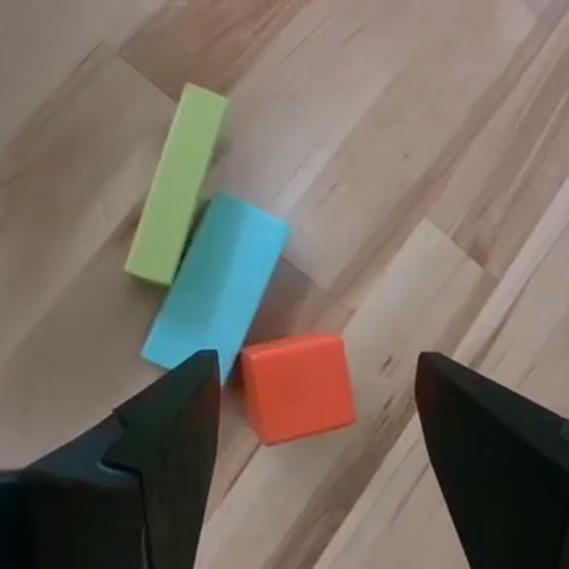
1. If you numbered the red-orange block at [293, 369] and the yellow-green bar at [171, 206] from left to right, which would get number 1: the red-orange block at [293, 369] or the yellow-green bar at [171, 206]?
the yellow-green bar
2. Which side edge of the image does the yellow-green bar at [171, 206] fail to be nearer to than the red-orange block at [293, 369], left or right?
right
